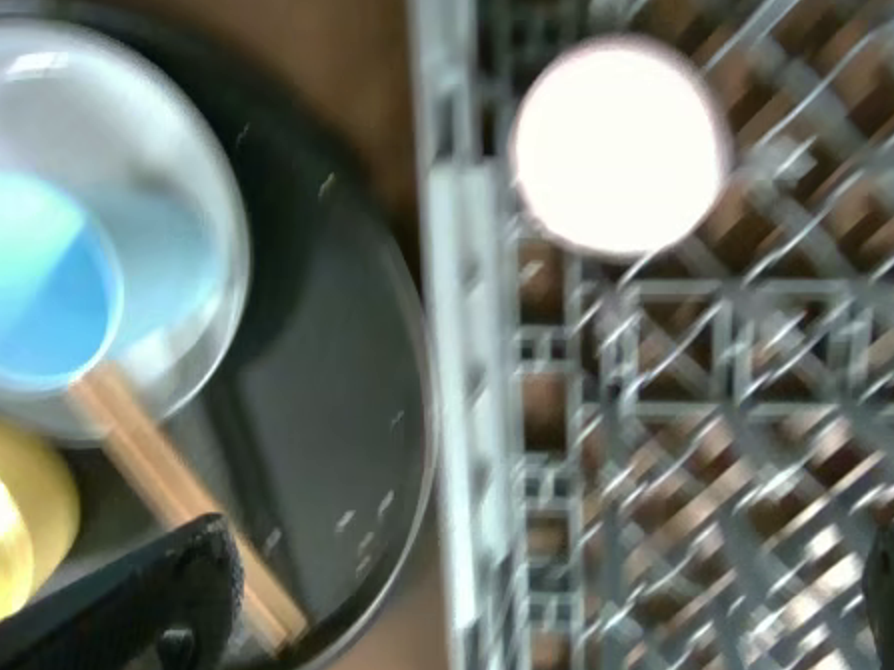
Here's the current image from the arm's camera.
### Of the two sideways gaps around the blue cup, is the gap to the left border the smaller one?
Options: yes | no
yes

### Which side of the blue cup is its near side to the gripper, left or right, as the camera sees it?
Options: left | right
right

